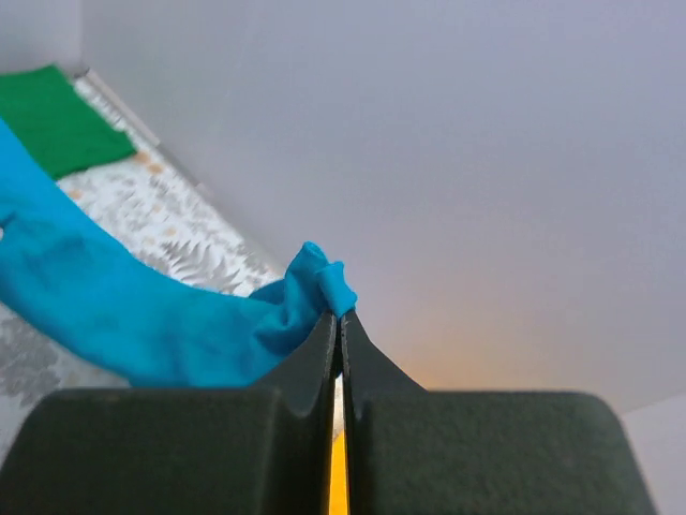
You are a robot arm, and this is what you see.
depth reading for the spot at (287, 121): 700 mm
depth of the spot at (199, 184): 879 mm
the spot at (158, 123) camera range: 875 mm
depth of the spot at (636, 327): 548 mm
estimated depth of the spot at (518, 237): 580 mm
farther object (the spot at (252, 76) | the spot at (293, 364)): the spot at (252, 76)
